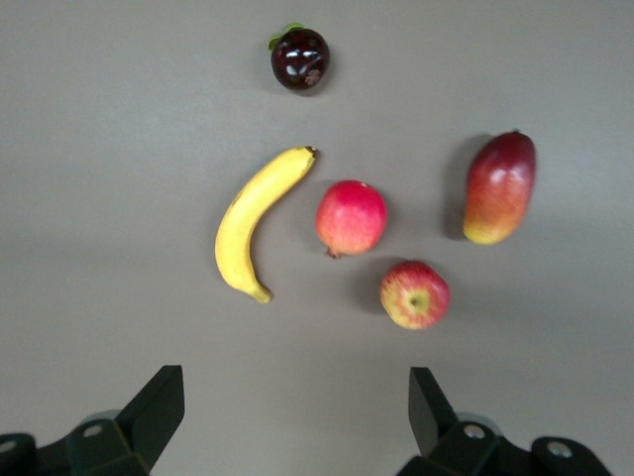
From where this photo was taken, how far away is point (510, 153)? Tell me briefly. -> Around 0.385 meters.
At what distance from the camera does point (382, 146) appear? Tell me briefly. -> Close to 0.440 meters.
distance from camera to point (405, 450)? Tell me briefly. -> Close to 0.511 meters.
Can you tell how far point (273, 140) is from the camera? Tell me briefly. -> 0.444 meters.
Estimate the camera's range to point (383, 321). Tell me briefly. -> Depth: 0.480 meters.
